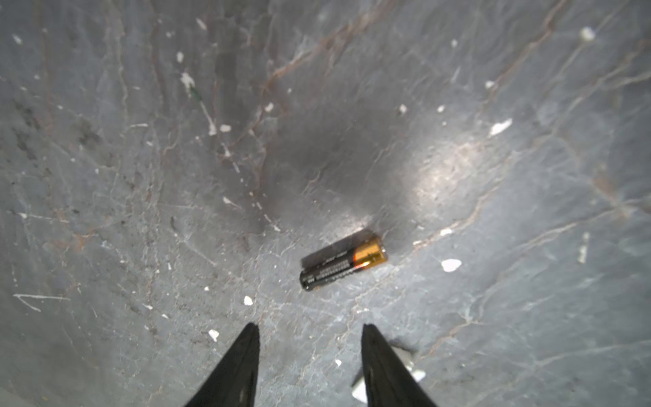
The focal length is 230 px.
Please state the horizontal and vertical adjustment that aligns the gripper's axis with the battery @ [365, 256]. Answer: 2.5 centimetres to the right / 2.3 centimetres up
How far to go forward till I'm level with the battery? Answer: 1.8 centimetres
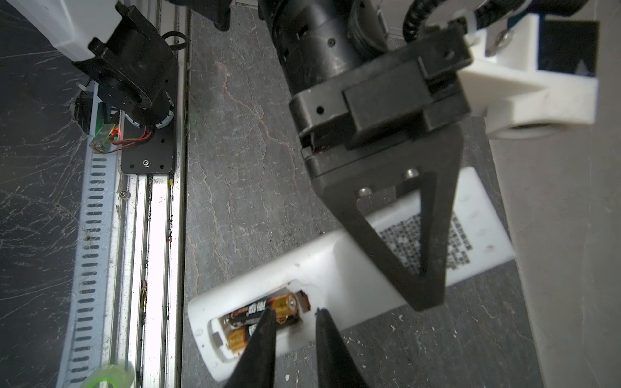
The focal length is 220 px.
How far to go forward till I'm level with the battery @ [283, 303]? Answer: 1.8 centimetres
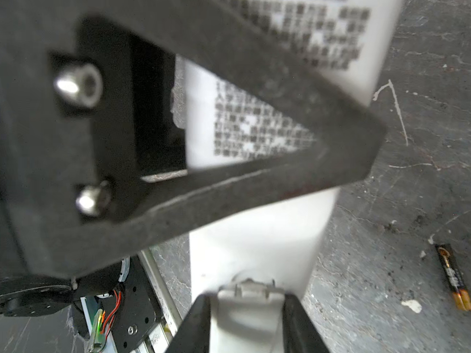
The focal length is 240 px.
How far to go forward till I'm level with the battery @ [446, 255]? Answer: 7.4 centimetres
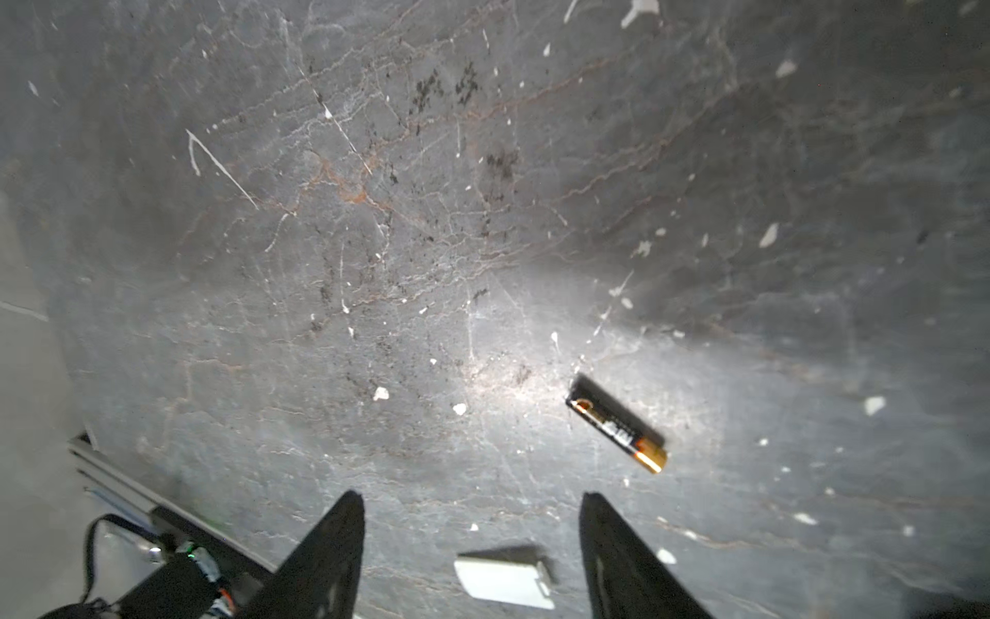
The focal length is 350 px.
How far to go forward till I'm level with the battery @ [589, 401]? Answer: 5.1 centimetres
